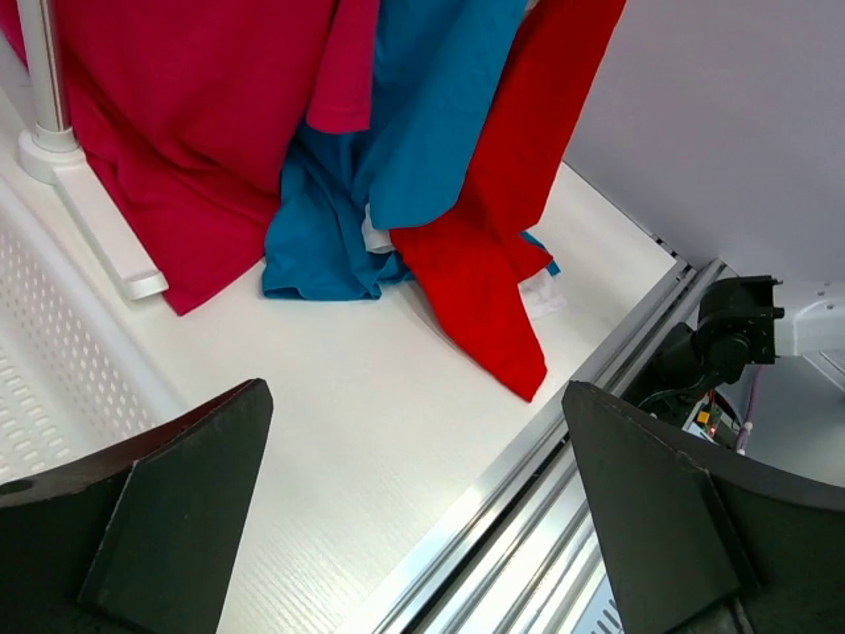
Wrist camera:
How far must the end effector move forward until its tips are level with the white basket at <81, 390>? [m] 0.102
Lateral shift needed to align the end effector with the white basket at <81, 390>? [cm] left 22.8
